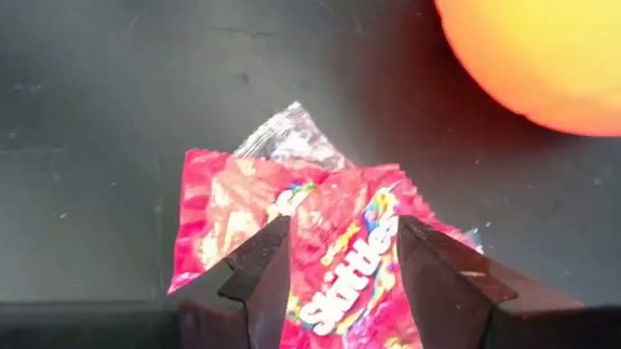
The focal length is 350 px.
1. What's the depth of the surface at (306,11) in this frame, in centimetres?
17.5 cm
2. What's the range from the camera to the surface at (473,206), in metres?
0.170 m
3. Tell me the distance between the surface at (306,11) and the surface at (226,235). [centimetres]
11.6 cm
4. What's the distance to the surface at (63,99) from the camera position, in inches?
6.3 in
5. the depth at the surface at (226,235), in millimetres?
145 mm
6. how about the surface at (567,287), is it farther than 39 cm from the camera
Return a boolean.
False
